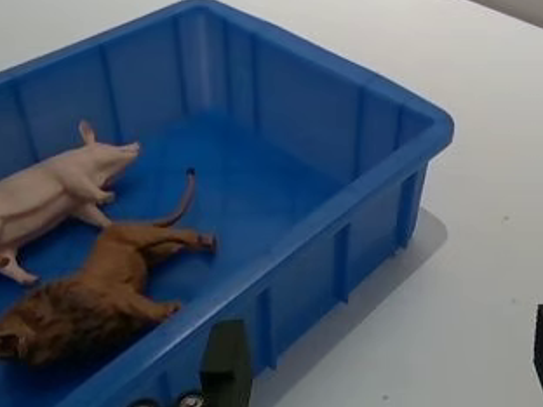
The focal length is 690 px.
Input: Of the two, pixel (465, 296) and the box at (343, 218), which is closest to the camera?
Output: the box at (343, 218)
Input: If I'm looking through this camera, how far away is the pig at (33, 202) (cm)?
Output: 32.9 centimeters
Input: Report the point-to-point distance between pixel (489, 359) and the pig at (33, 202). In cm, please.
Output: 21.6 centimeters
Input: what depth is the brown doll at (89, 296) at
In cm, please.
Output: 28.4 centimeters
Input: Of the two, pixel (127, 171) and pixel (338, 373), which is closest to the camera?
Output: pixel (338, 373)
